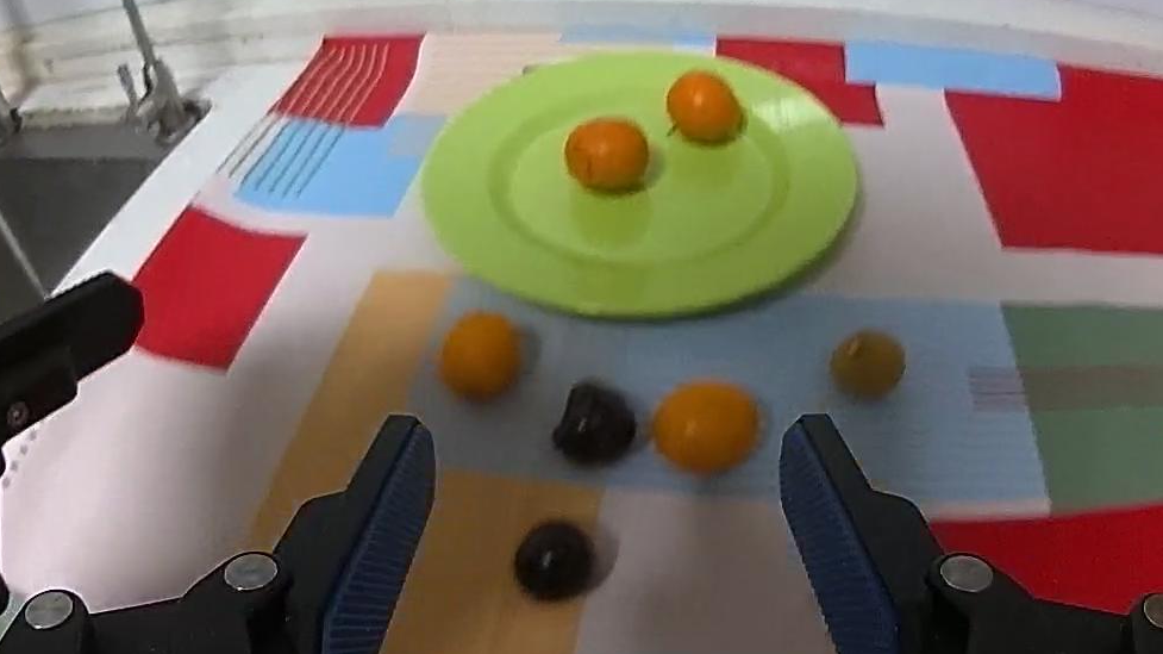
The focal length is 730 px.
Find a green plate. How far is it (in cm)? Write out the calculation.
Position in the image: (476, 223)
Edges: (416, 184), (860, 184)
Size in the image = 860 - 416 = 444 px
Actual size ≈ 21.9 cm
Distance from the camera = focal length · actual size / size in the image = 730 · 21.9 / 444 = 36.0 cm
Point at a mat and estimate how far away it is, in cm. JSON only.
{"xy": [1131, 400], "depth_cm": 25.1}
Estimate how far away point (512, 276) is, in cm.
31.0
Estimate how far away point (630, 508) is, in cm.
24.2
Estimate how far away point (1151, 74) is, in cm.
41.8
